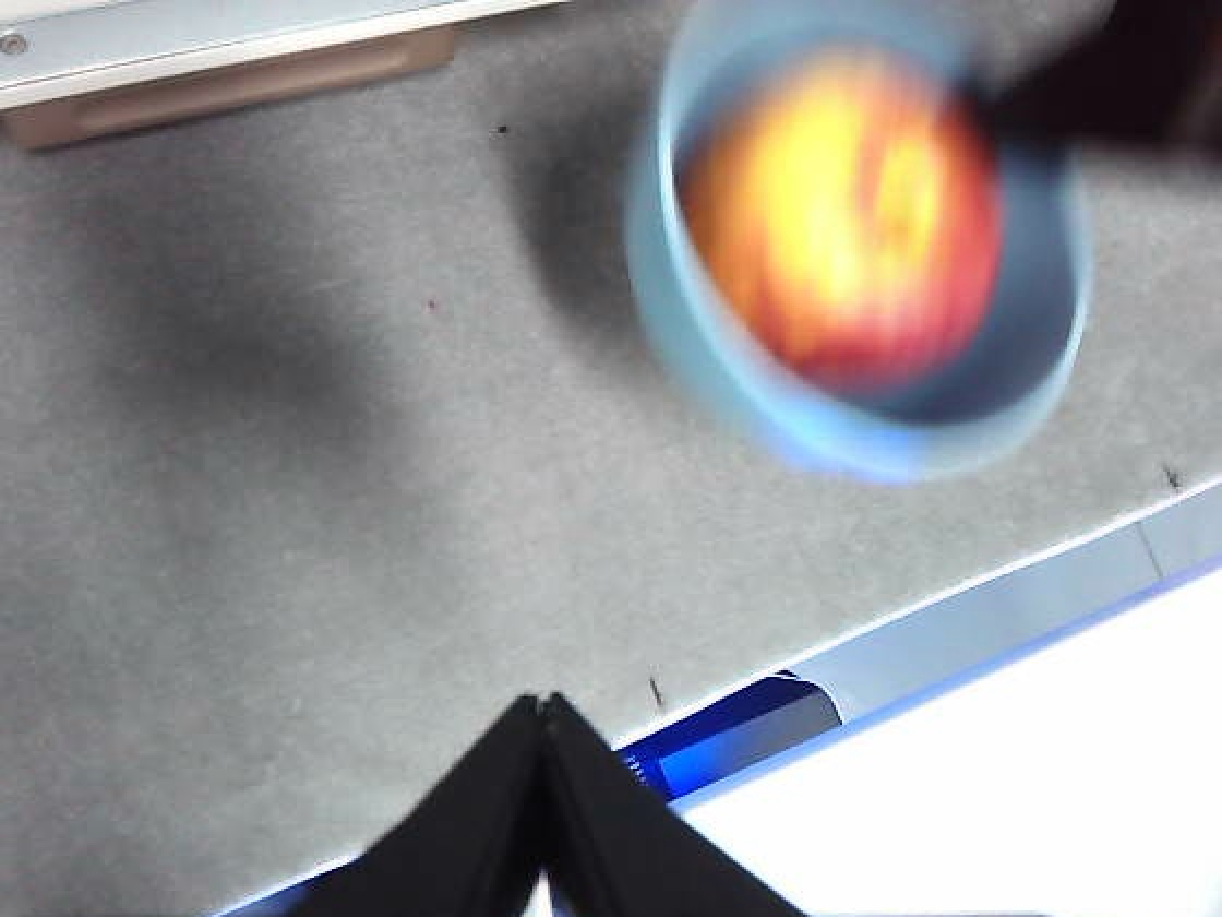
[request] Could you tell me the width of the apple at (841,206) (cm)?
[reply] 8.0 cm
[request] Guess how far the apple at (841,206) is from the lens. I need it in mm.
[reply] 256 mm
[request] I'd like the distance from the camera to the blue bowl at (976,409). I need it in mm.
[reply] 271 mm
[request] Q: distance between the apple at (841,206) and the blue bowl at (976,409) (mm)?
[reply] 67 mm
